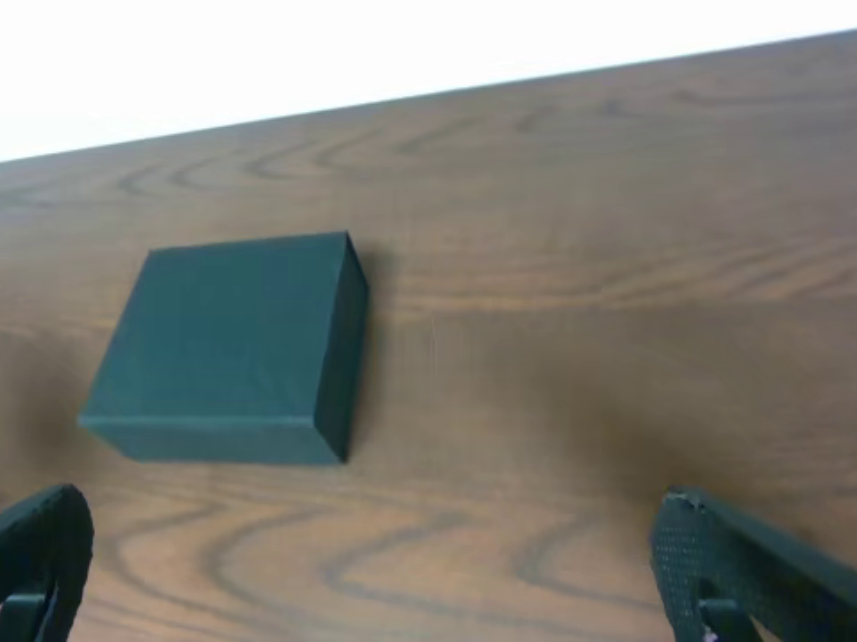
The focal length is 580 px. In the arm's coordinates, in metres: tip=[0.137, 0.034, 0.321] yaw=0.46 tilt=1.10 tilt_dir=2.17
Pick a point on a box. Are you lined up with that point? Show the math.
Box: pixel (224, 386)
Spot straight below the gripper: below the image
Gap right in the image ≈ -0.181 m
Gap up in the image ≈ 0.193 m
Image right, in the arm's axes = (cos(yaw), sin(yaw)) = (cos(0.46), sin(0.46)) = (0.896, 0.444)
Image up, in the arm's axes = (-sin(yaw), cos(yaw)) = (-0.444, 0.896)
Move = gap right × image right + gap up × image up = -0.181 × (0.896, 0.444) + 0.193 × (-0.444, 0.896) = (-0.248, 0.093) m
New position = tip + move = (0.137, 0.034) + (-0.248, 0.093) = (-0.111, 0.127) m
Length of the move = √((-0.248)² + 0.093²) = 0.265 m
Lined up (within 0.02 m)? 0.265 ≥ 0.02, so no
